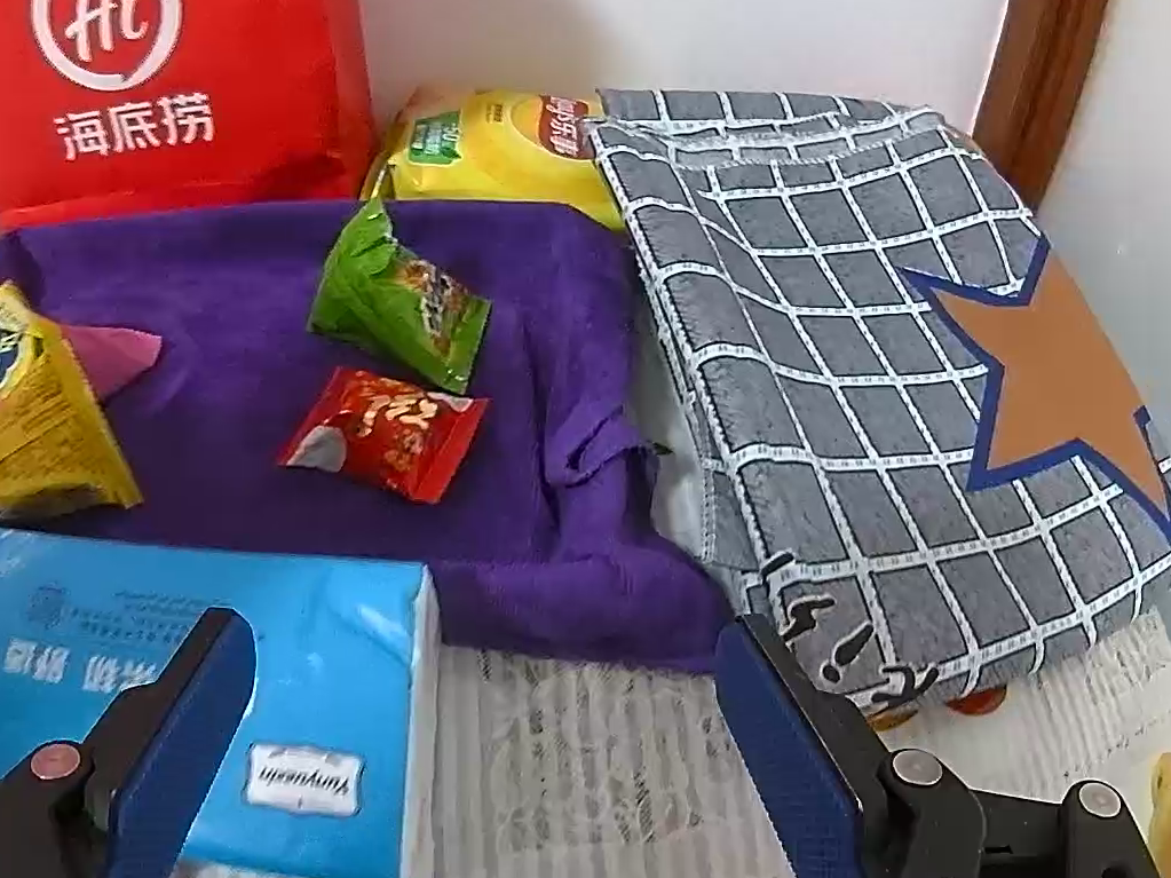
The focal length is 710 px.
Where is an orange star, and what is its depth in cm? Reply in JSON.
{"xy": [1063, 395], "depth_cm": 25.2}
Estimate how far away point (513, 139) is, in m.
0.36
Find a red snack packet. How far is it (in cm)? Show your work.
Pixel: (384, 432)
Endpoints: (309, 412), (465, 454)
Size in the image = √((465 - 309)² + (454 - 412)²) = 162 px
Physical size ≈ 6.3 cm
Distance = focal length × physical size / size in the image = 710 × 6.3 / 162 = 27.6 cm
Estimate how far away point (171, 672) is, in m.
0.09
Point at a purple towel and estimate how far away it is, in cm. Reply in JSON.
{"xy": [230, 276], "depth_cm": 34.8}
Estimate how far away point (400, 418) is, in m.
0.26
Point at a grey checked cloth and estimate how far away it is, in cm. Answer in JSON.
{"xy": [777, 220], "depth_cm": 33.0}
